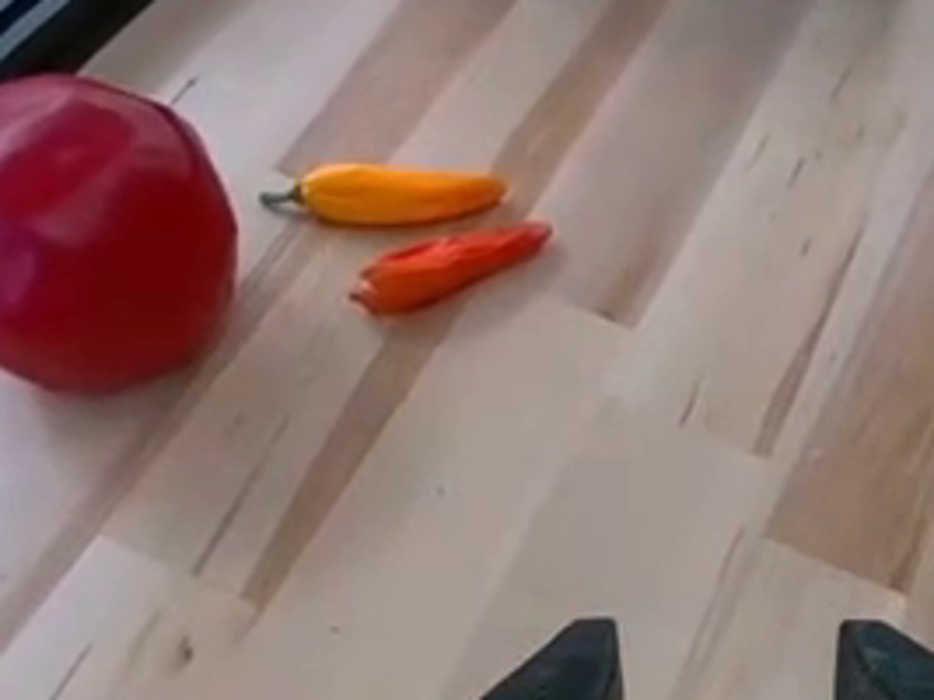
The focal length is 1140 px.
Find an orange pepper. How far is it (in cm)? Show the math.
Pixel: (386, 190)
Edge pixels: (281, 192), (495, 201)
Size in the image = sqrt((495 - 281)^2 + (201 - 192)^2) = 214 px
Real size ≈ 5.8 cm
Depth = focal length * real size / size in the image = 1140 * 5.8 / 214 = 30.9 cm
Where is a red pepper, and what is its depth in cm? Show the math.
Pixel: (446, 267)
Edge pixels: (353, 294), (552, 237)
Size in the image = sqrt((552 - 353)^2 + (294 - 237)^2) = 207 px
Real size ≈ 5.7 cm
Depth = focal length * real size / size in the image = 1140 * 5.7 / 207 = 31.4 cm
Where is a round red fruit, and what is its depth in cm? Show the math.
Pixel: (75, 229)
Edge pixels: (73, 75), (73, 393)
Size in the image = 393 - 75 = 318 px
Real size ≈ 7.1 cm
Depth = focal length * real size / size in the image = 1140 * 7.1 / 318 = 25.5 cm
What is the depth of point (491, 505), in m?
0.273
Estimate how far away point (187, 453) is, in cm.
27.0
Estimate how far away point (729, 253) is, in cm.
32.4
